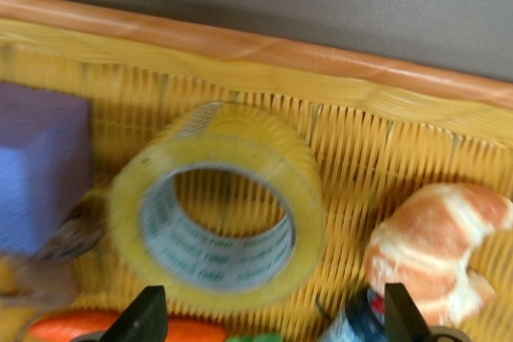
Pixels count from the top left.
**Question:** Which vertical line of a 3x3 composition grid lies farther from the purple cube located at (41, 150): right or left?
[A] right
[B] left
**Answer:** A

**Question:** In the picture, is moving to the purple cube located at (41, 150) from the centre a move towards or away from the left edge?
[A] away from
[B] towards
**Answer:** B

**Question:** Reading the image from its top edge downward, does the purple cube located at (41, 150) come before the tape?
[A] no
[B] yes
**Answer:** B

